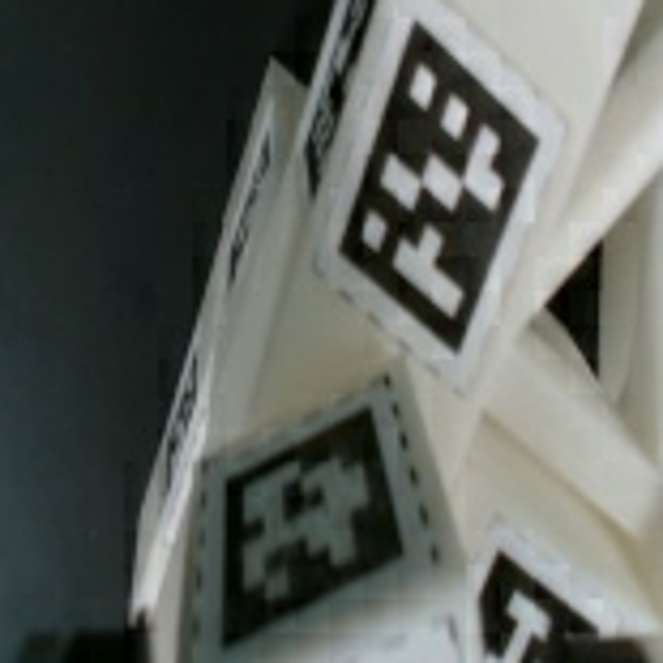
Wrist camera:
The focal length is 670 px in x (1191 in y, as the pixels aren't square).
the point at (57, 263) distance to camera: 191 mm.
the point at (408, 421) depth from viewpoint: 90 mm.
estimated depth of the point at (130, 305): 196 mm.
